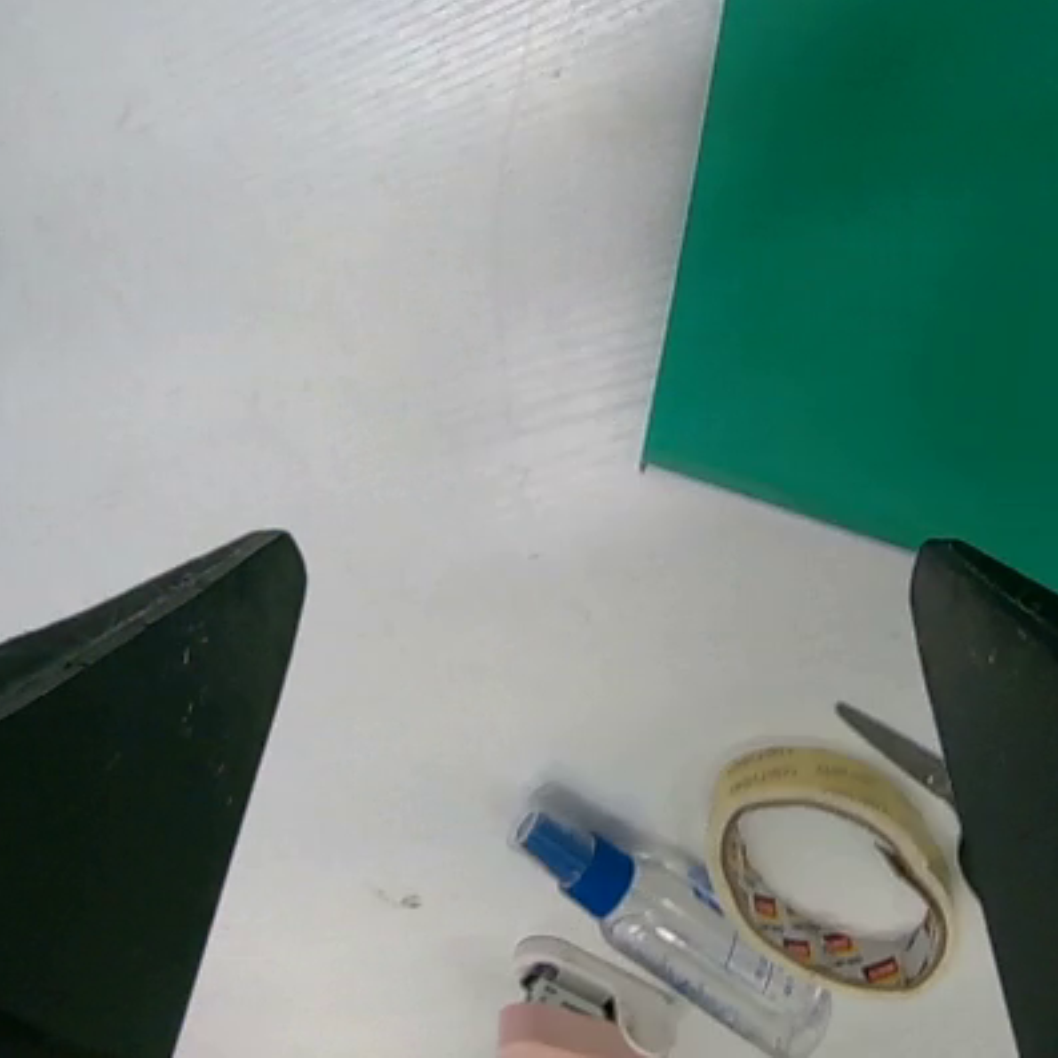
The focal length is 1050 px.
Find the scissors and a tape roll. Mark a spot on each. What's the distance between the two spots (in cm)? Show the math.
Scissors: pixel (907, 752), depth ≈ 33.0 cm
Tape roll: pixel (819, 779), depth ≈ 32.6 cm
Offset in the image plane ≈ 2.9 cm
Depth offset = 33.0 − 32.6 = 0.4 cm
Distance = √(offset in the image plane² + depth offset²) = √(2.9² + 0.4²) = 2.9 cm
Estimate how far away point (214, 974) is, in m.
0.432
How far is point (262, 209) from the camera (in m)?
0.278
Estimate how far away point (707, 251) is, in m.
0.264
